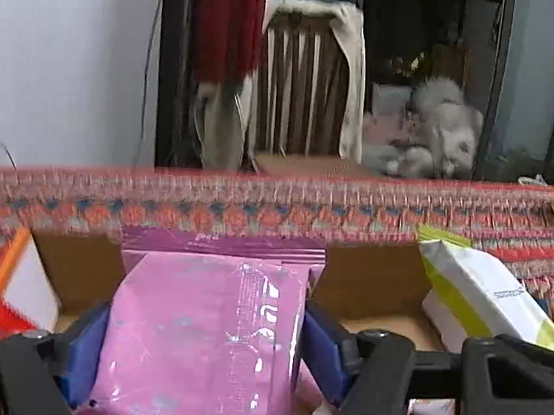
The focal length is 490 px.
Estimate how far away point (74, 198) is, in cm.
52.7
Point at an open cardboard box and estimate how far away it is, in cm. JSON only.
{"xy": [78, 272], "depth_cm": 33.3}
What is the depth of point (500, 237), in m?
0.513
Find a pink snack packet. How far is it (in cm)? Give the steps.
Pixel: (208, 344)
Opposite edges: (108, 324), (297, 360)
Span in pixels = sqrt((297 - 108)^2 + (360 - 324)^2) = 192 px
Actual span ≈ 5.3 cm
Depth = focal length * actual span / span in pixels = 490 * 5.3 / 192 = 13.5 cm
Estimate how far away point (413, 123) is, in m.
3.533
